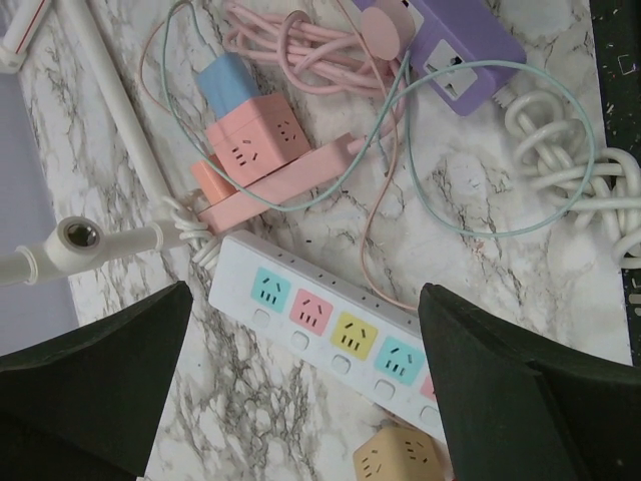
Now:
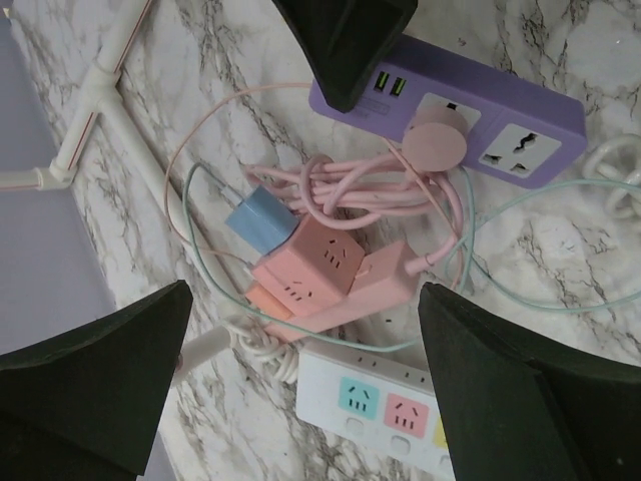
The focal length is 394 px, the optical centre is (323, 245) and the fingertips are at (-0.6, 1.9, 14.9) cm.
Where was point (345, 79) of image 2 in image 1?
out of view
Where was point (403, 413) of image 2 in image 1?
[308, 309]
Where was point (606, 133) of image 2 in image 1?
[528, 84]
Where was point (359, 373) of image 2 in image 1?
[276, 265]
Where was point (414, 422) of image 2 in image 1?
[317, 319]
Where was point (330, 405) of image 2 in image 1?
[242, 294]
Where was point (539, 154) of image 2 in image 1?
[463, 81]
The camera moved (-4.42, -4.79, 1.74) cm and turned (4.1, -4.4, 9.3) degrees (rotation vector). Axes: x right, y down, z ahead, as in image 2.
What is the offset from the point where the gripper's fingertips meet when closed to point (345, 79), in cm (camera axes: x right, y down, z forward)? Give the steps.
In image 1: out of view, so can't triangulate
Estimated depth ≈ 20.3 cm
Right of the camera = (x - centre x) × depth / focal length = (345 - 323) × 20.3 / 394 = 1.1 cm
Down from the camera = (y - centre y) × depth / focal length = (79 - 245) × 20.3 / 394 = -8.6 cm
From the fingertips = (right, down, depth) - fingertips = (1.1, -8.6, 20.3) - (-0.6, 1.9, 14.9) = (1.7, -10.5, 5.4) cm
Would closing now pinch that exact spot? no
